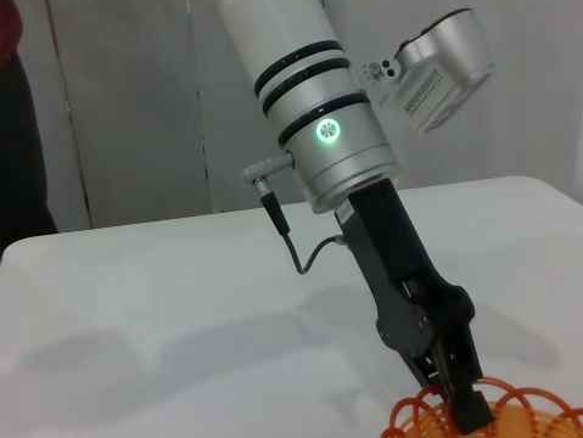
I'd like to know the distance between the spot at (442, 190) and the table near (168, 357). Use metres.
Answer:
0.428 meters.
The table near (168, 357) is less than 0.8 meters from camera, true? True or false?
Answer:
True.
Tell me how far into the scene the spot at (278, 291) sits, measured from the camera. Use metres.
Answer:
0.648 meters.
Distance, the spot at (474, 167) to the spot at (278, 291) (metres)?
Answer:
0.609 meters.
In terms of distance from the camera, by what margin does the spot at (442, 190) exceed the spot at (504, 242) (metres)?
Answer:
0.124 meters.
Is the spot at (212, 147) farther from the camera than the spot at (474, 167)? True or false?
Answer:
True.
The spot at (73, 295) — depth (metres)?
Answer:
0.646 meters.
